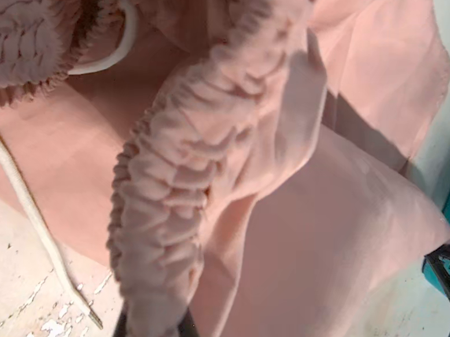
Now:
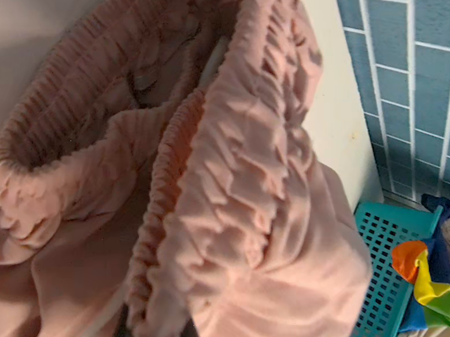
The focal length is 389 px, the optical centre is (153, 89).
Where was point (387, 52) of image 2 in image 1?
out of view
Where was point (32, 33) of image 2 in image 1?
out of view
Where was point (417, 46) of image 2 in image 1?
out of view
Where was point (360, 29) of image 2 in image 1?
out of view
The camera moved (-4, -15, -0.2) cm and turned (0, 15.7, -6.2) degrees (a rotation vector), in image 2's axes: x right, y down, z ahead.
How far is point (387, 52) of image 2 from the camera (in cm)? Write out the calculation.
Match in image 1: out of view, so can't triangulate
Depth ≈ 40.4 cm
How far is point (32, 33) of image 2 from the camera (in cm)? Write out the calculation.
Match in image 1: out of view, so can't triangulate
Depth ≈ 14.5 cm
